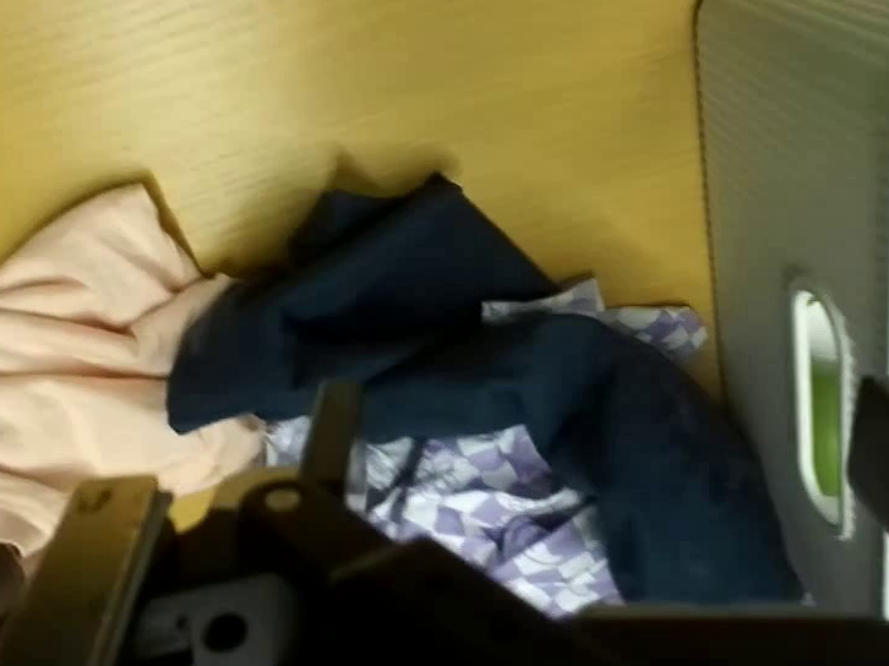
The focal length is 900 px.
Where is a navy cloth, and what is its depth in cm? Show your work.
Location: (364, 317)
Endpoints: (254, 282), (759, 473)
Span in pixels = sqrt((759 - 254)^2 + (473 - 282)^2) = 540 px
Physical span ≈ 22.8 cm
Depth = focal length * physical span / span in pixels = 900 * 22.8 / 540 = 38.0 cm
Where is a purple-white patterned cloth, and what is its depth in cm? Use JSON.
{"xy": [468, 491], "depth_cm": 37.4}
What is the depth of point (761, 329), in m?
0.366
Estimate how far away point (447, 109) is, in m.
0.367
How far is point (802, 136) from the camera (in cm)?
28.3
